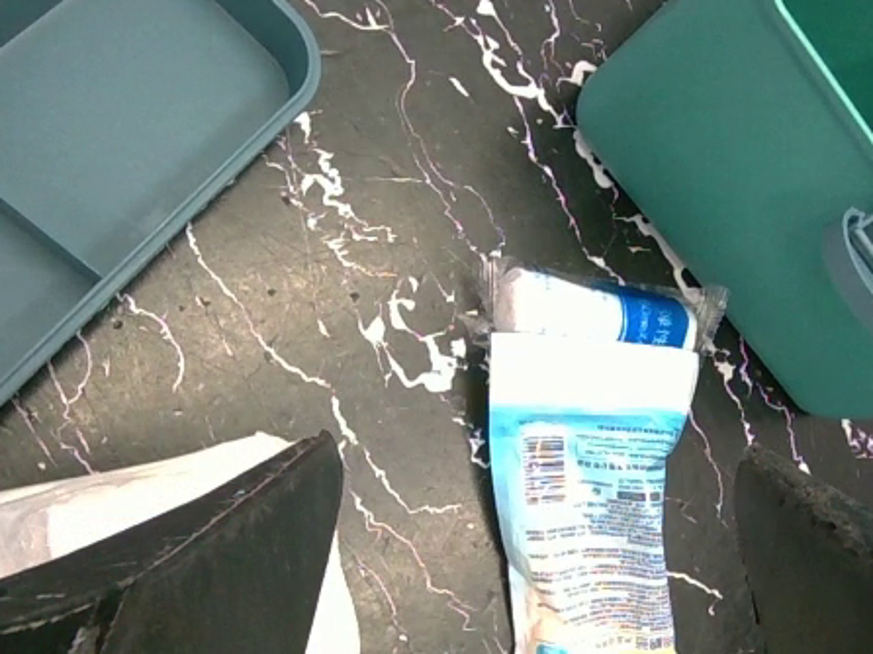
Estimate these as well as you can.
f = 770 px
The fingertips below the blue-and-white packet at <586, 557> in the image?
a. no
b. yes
a
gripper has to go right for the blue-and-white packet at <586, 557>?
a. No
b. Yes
b
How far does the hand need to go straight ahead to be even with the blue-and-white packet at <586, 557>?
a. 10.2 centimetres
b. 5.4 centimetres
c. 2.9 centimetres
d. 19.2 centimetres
b
